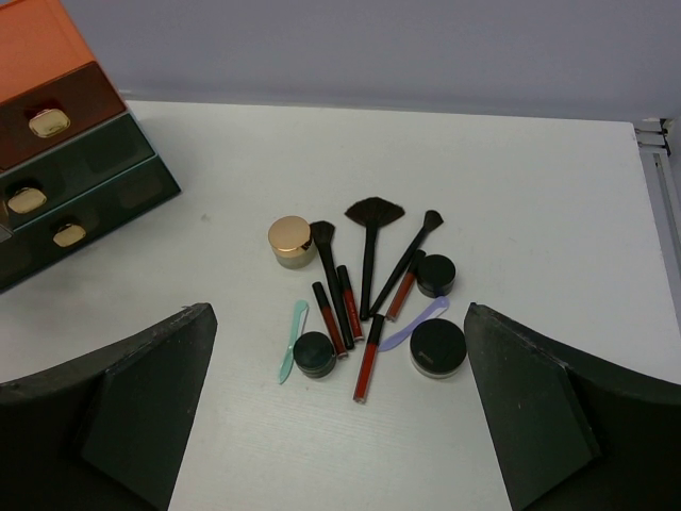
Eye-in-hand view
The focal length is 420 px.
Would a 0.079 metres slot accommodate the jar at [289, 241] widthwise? yep
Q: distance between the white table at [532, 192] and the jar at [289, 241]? 0.345 metres
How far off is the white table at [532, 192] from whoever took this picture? 0.584 metres
